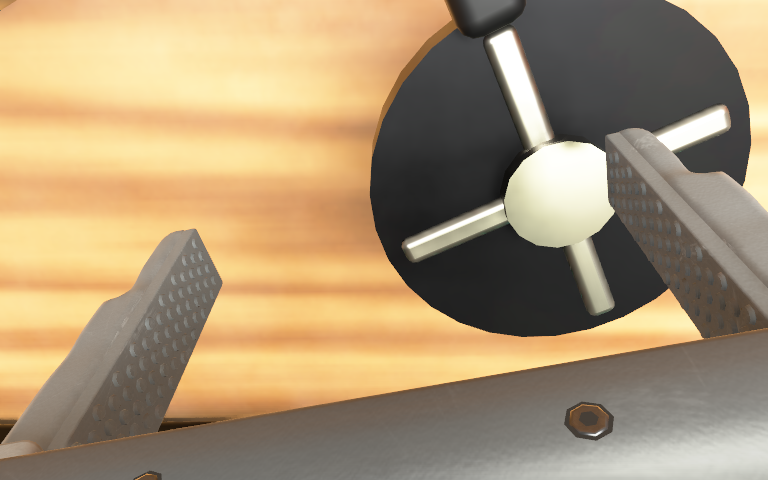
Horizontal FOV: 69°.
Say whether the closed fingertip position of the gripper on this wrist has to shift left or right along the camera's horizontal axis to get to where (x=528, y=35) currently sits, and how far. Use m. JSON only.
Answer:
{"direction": "right", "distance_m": 0.037}

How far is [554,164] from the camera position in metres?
0.167

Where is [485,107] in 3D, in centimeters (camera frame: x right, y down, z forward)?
(3.0, -4.0, 16.6)

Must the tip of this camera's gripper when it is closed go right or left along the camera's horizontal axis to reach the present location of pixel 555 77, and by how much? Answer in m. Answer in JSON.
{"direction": "right", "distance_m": 0.046}

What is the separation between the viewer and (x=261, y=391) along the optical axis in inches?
12.97

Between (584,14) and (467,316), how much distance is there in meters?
0.106

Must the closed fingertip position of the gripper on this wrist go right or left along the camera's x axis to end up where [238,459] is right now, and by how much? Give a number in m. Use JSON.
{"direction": "left", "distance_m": 0.021}

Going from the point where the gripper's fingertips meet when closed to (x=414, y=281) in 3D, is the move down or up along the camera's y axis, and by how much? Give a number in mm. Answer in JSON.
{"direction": "down", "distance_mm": 22}

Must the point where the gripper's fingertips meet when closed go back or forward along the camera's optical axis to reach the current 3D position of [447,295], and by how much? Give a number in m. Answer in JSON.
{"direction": "forward", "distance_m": 0.046}

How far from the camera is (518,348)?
315mm

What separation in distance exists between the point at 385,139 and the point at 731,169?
11.0 cm

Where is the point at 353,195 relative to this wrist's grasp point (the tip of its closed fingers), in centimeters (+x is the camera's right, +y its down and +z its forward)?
(-1.9, -1.5, 11.7)

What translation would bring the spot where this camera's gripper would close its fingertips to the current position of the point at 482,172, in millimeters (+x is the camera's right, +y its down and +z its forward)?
(27, -14, 23)

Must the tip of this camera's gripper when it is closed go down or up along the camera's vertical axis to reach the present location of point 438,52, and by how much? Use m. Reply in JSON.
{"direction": "up", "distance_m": 0.047}

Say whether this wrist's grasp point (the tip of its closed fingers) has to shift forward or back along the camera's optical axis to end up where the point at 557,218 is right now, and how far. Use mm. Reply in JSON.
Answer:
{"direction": "forward", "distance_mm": 23}

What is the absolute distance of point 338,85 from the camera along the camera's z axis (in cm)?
24.5

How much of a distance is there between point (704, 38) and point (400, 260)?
11.2cm

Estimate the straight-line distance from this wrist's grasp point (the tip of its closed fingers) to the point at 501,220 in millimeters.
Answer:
44

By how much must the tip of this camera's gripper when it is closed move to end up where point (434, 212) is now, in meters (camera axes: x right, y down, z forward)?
(0.013, -0.002, 0.030)

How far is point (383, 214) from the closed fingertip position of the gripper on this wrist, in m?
0.031
